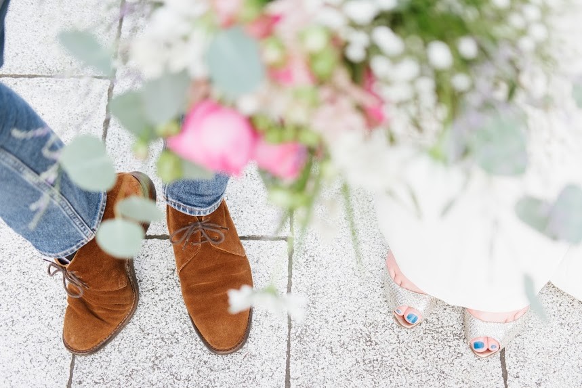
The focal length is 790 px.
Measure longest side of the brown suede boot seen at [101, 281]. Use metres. 0.281 metres.
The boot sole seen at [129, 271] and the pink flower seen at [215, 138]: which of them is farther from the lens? The boot sole.
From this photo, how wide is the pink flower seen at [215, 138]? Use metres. 0.071 metres.
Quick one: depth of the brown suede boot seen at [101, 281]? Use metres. 1.152 metres.
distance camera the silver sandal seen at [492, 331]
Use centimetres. 113.1 centimetres.
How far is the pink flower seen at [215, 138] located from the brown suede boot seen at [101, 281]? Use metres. 0.568 metres.
